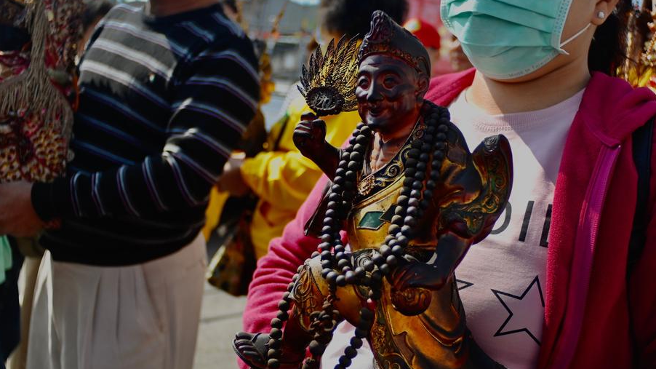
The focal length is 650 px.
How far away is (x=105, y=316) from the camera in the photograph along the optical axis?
2359mm

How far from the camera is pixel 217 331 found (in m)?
5.00

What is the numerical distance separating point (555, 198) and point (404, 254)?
375 millimetres

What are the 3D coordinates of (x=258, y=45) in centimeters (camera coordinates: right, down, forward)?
(-50, -100, 469)

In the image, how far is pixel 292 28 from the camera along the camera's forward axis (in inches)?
799

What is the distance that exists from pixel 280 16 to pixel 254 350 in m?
3.58

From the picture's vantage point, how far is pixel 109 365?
2.34 meters

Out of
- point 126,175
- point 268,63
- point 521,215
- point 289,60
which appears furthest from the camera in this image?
point 289,60

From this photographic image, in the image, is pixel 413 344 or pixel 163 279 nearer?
pixel 413 344

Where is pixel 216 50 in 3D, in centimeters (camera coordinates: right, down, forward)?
(-38, -46, 225)

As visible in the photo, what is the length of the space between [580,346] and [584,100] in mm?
488

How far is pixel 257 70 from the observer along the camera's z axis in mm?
2365

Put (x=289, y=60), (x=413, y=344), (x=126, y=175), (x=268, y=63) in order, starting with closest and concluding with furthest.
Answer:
1. (x=413, y=344)
2. (x=126, y=175)
3. (x=268, y=63)
4. (x=289, y=60)

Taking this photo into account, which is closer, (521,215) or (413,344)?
(413,344)

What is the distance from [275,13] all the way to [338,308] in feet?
61.4

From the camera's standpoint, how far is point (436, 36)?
150 inches

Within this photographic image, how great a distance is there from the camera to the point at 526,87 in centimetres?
138

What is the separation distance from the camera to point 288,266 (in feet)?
4.88

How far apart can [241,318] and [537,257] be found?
456 centimetres

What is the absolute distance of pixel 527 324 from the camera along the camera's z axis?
1.17 metres

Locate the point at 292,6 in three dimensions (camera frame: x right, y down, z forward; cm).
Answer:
(-116, -579, 2110)

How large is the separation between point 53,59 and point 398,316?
1747 millimetres
